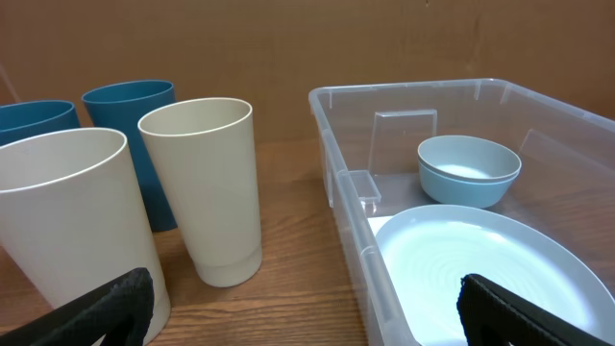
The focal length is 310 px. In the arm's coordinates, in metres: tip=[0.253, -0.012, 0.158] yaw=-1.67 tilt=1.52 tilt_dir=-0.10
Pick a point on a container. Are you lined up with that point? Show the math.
Container: pixel (377, 119)
Spot straight below the gripper: below the picture
Gap right in the picture ≈ 0.095 m
Gap up in the picture ≈ 0.360 m
Picture right, in the arm's axes = (cos(yaw), sin(yaw)) = (cos(-1.67), sin(-1.67)) = (-0.099, -0.995)
Picture up, in the arm's axes = (-sin(yaw), cos(yaw)) = (0.995, -0.099)
Move = gap right × picture right + gap up × picture up = 0.095 × (-0.099, -0.995) + 0.360 × (0.995, -0.099) = (0.349, -0.130) m
Goal = tip + move = (0.253, -0.012) + (0.349, -0.130) = (0.602, -0.142) m
Distance to move = √(0.349² + (-0.130)²) = 0.372 m
Lined up (within 0.02 m)? 0.372 ≥ 0.02, so no
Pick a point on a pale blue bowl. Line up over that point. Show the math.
Pale blue bowl: pixel (452, 191)
Spot straight below the gripper: below the picture
Gap right in the picture ≈ 0.172 m
Gap up in the picture ≈ 0.254 m
Picture right, in the arm's axes = (cos(yaw), sin(yaw)) = (cos(-1.67), sin(-1.67)) = (-0.099, -0.995)
Picture up, in the arm's axes = (-sin(yaw), cos(yaw)) = (0.995, -0.099)
Move = gap right × picture right + gap up × picture up = 0.172 × (-0.099, -0.995) + 0.254 × (0.995, -0.099) = (0.236, -0.196) m
Goal = tip + move = (0.253, -0.012) + (0.236, -0.196) = (0.489, -0.208) m
Distance to move = √(0.236² + (-0.196)²) = 0.307 m
Lined up already (within 0.02 m)? 0.307 ≥ 0.02, so no
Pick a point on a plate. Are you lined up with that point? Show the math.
Plate: pixel (445, 241)
Spot straight below the gripper: below the picture
Gap right in the picture ≈ 0.140 m
Gap up in the picture ≈ 0.183 m
Picture right, in the arm's axes = (cos(yaw), sin(yaw)) = (cos(-1.67), sin(-1.67)) = (-0.099, -0.995)
Picture up, in the arm's axes = (-sin(yaw), cos(yaw)) = (0.995, -0.099)
Move = gap right × picture right + gap up × picture up = 0.140 × (-0.099, -0.995) + 0.183 × (0.995, -0.099) = (0.168, -0.157) m
Goal = tip + move = (0.253, -0.012) + (0.168, -0.157) = (0.421, -0.169) m
Distance to move = √(0.168² + (-0.157)²) = 0.230 m
Lined up (within 0.02 m)? 0.230 ≥ 0.02, so no
